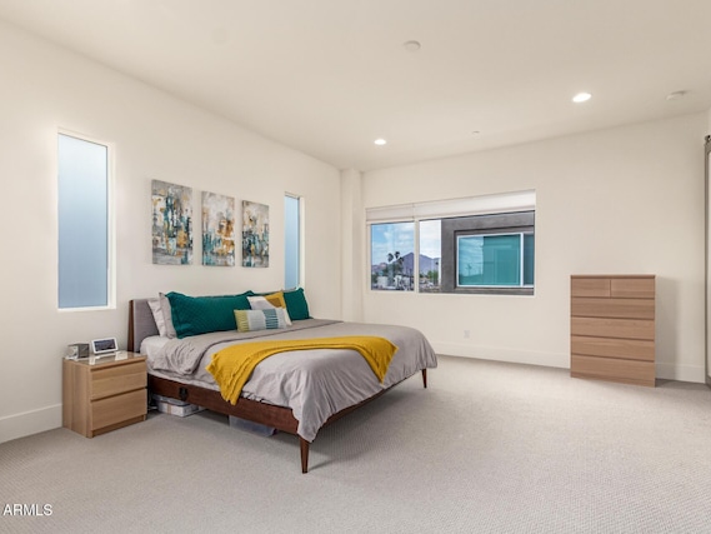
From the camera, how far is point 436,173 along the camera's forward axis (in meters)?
5.75

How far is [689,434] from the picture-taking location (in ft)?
9.09

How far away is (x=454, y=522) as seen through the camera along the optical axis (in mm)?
1816

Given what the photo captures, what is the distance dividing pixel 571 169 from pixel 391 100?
2507mm

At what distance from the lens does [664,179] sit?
167 inches

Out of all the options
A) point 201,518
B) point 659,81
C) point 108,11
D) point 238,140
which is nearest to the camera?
point 201,518

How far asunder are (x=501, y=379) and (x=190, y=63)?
428 cm

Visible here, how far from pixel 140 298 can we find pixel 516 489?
329cm

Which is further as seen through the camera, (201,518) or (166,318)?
(166,318)

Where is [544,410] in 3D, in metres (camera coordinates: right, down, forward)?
(1.61, 1.22, 3.30)

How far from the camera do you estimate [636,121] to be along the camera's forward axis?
433 centimetres

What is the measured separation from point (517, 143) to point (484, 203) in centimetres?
87

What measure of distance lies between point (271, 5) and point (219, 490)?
2.91 metres

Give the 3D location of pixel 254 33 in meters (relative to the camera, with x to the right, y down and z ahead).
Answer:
(-0.72, -1.67, 2.80)

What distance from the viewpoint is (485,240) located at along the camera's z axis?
18.8ft

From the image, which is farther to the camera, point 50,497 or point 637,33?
point 637,33

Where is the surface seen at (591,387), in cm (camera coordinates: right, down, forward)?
(244, 124, 398)

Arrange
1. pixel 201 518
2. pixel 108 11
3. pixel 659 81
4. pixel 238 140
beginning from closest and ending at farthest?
1. pixel 201 518
2. pixel 108 11
3. pixel 659 81
4. pixel 238 140

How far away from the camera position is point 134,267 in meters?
3.52

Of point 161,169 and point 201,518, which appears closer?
point 201,518

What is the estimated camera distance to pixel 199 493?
6.87 ft

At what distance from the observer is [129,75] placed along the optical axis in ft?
11.4

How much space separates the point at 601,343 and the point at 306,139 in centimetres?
416
